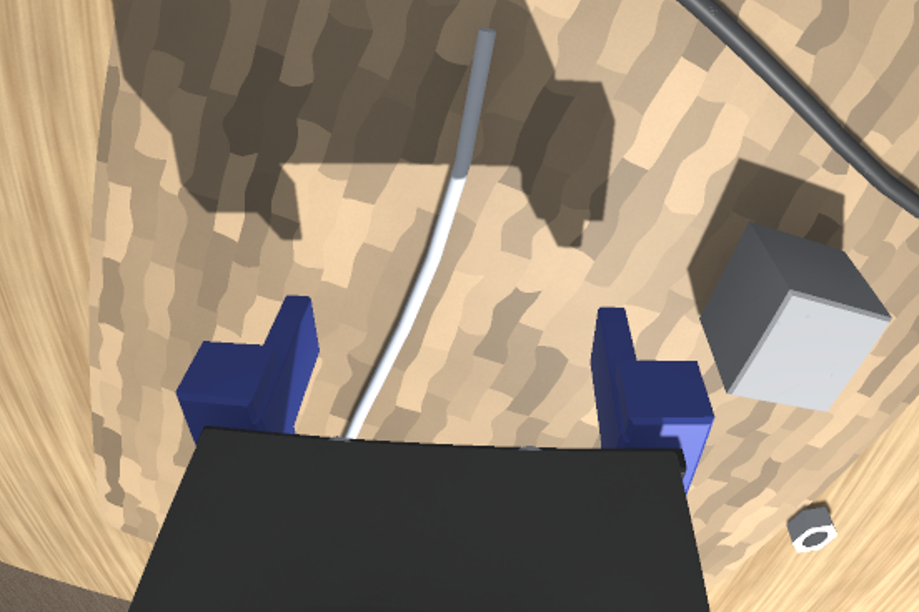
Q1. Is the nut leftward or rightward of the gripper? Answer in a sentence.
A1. That's right.

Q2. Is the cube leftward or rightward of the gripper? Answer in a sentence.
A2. That's right.

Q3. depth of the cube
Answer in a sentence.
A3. It's 14.9 cm away.

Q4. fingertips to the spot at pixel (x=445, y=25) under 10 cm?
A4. Yes.

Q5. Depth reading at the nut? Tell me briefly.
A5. Approximately 24.3 cm.

